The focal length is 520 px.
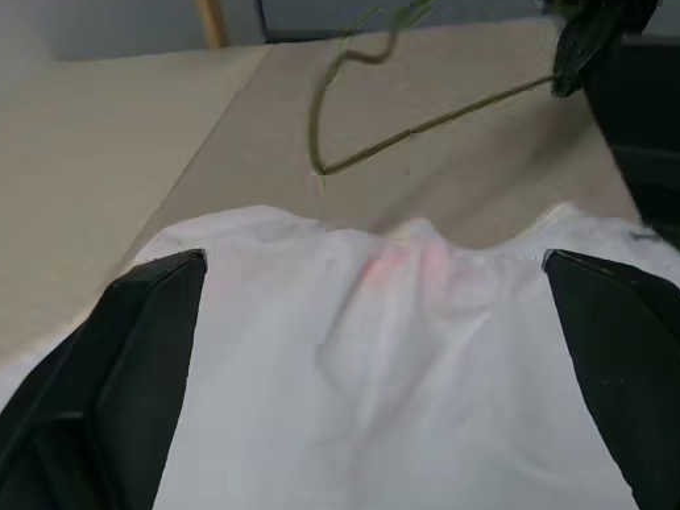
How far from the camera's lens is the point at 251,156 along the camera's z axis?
50.0 cm

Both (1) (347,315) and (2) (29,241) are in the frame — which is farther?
(2) (29,241)

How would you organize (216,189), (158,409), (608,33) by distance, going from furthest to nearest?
(216,189) → (608,33) → (158,409)

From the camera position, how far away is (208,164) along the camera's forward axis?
499 mm

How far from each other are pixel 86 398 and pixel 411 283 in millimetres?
240

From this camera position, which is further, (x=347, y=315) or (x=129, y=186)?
(x=129, y=186)

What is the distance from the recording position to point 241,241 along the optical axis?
333 millimetres

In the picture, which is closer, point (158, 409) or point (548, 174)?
point (158, 409)

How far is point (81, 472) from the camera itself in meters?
0.062

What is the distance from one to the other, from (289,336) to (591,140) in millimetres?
314

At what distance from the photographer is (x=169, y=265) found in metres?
0.088

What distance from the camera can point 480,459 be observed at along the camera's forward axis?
0.237m

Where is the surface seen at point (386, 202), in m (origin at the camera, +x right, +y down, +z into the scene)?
(0.036, -0.042, 0.413)

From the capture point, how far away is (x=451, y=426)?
249 millimetres

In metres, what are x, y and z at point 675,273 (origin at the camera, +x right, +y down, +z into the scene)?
(0.184, 0.010, 0.290)

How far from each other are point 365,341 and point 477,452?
0.080 metres

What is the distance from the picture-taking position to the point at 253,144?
1.700ft

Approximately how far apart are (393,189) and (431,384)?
0.198m

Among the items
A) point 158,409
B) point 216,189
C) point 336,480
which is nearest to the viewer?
point 158,409

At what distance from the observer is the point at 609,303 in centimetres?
8.6

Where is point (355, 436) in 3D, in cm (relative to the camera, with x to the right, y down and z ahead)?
(0.7, 8.5, 24.5)

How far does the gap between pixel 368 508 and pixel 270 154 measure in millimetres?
350

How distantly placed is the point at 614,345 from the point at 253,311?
0.248m
